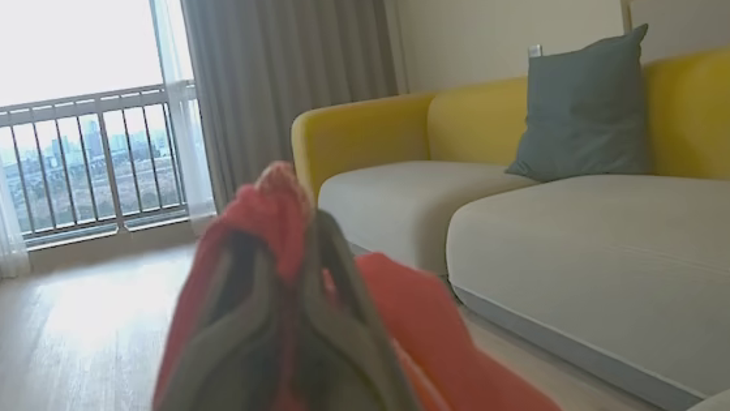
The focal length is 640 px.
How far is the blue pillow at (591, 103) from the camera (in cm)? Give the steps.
Physical size ≈ 36.4 cm
Edges: (526, 105), (646, 102)
Size in the image = sqrt((646 - 526)^2 + (105 - 102)^2) = 120 px
Depth = focal length * physical size / size in the image = 640 * 36.4 / 120 = 194.1 cm
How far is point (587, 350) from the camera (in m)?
1.307
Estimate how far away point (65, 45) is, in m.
3.515
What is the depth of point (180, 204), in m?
3.716
